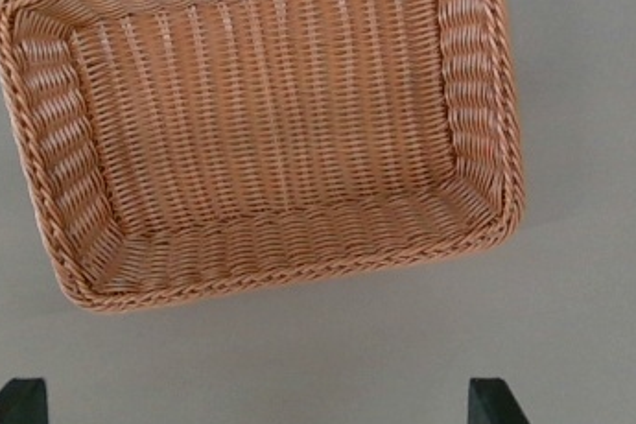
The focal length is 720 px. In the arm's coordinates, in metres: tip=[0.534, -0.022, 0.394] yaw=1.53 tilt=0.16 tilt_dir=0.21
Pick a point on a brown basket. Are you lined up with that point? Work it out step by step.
Brown basket: at (271, 111)
Spot straight below the gripper: (269, 80)
Offset right in the picture ≈ 0.001 m
Offset up in the picture ≈ -0.024 m
Picture right, in the arm's axes = (cos(yaw), sin(yaw)) = (cos(1.53), sin(1.53)) = (0.041, 0.999)
Picture up, in the arm's axes = (-sin(yaw), cos(yaw)) = (-0.999, 0.041)
Move = offset right × picture right + offset up × picture up = 0.001 × (0.041, 0.999) + (-0.024) × (-0.999, 0.041) = (0.024, 0.000) m
Target = tip + move = (0.534, -0.022) + (0.024, 0.000) = (0.558, -0.022) m
Distance to move = √(0.024² + 0.000²) = 0.024 m
Lined up (within 0.02 m)? 0.024 ≥ 0.02, so no
